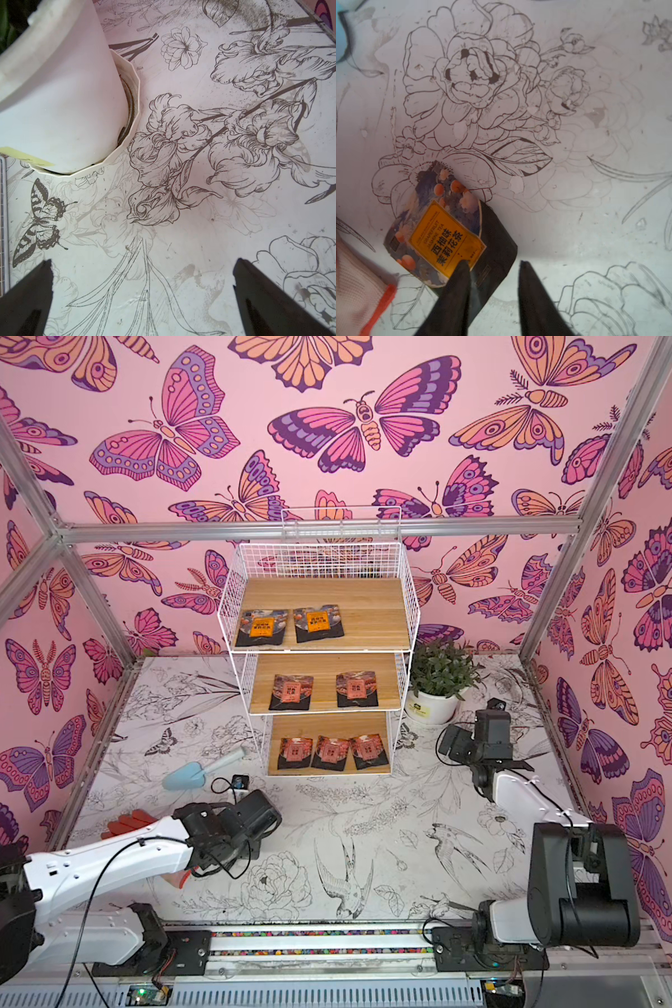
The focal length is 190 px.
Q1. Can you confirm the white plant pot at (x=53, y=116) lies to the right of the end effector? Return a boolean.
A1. False

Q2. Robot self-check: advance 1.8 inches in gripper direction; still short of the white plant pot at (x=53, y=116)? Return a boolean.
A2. True

